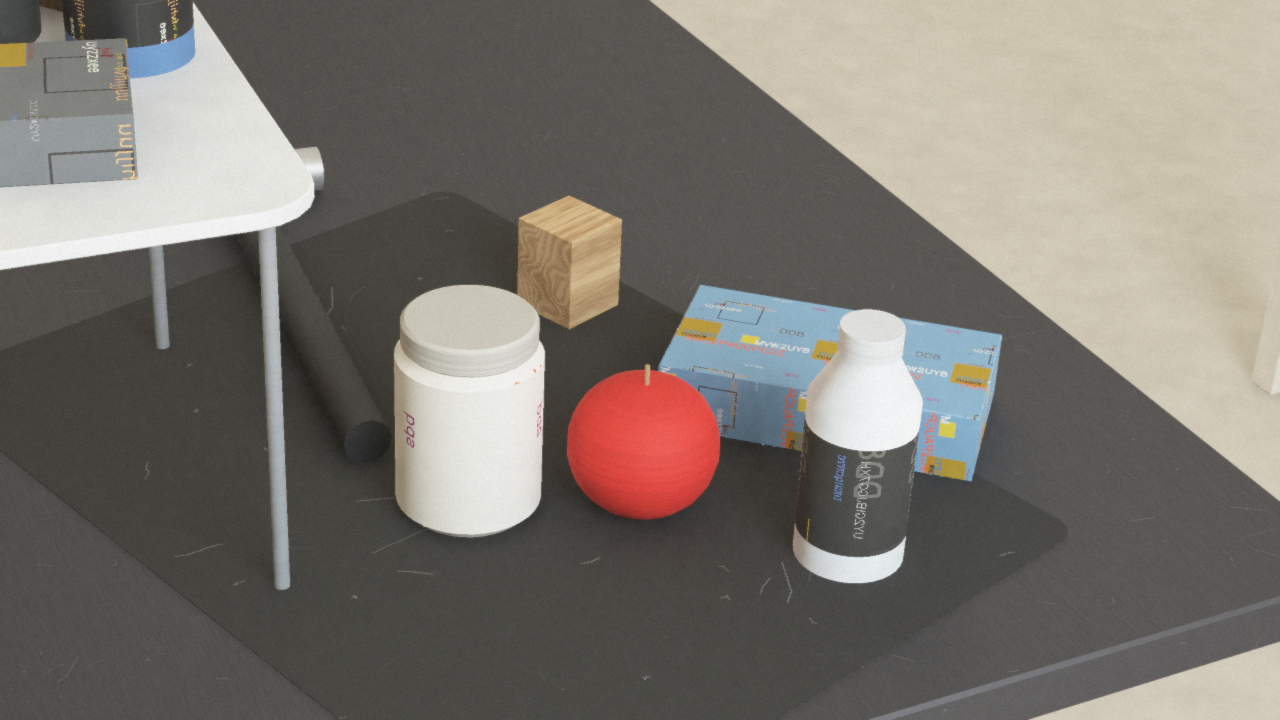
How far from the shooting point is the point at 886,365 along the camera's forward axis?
41.20 inches

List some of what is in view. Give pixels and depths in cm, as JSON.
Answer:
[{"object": "block", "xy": [569, 261], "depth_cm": 126.6}, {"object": "bottle", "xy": [858, 454], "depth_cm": 105.6}]

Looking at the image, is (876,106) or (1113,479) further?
(876,106)

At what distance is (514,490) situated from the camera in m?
1.100

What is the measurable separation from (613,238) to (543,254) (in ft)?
0.133

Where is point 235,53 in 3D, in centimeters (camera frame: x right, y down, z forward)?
(-28.0, -21.3, 159.6)

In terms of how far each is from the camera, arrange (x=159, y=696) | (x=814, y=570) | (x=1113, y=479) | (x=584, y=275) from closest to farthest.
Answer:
1. (x=159, y=696)
2. (x=814, y=570)
3. (x=1113, y=479)
4. (x=584, y=275)

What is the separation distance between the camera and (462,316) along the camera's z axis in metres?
1.082

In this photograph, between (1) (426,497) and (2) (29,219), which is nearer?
(2) (29,219)

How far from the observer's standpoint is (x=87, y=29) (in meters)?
1.037

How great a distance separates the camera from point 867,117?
3.143 meters

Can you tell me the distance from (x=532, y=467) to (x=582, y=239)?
19.9 centimetres

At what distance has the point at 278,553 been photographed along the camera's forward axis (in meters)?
1.058

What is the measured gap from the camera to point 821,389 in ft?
3.480

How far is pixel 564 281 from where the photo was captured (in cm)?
127.4

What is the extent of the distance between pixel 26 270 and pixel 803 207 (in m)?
0.469

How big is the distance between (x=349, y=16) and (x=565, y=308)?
0.470m

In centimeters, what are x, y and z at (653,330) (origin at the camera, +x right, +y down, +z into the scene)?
(0.8, -1.7, 129.0)
